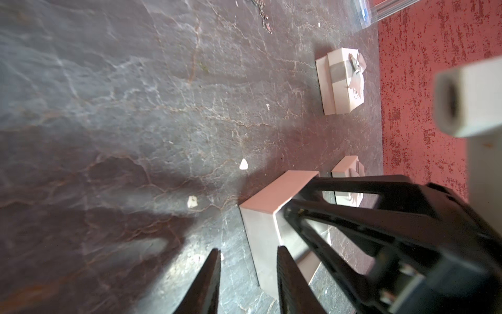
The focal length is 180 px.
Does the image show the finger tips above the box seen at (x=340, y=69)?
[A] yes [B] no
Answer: [B] no
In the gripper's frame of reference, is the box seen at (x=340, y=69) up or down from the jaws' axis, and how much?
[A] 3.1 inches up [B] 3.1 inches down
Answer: [A] 3.1 inches up
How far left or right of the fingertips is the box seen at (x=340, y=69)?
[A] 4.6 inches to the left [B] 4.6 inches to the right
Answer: [B] 4.6 inches to the right
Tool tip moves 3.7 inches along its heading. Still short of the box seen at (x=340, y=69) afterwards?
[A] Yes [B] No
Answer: [A] Yes
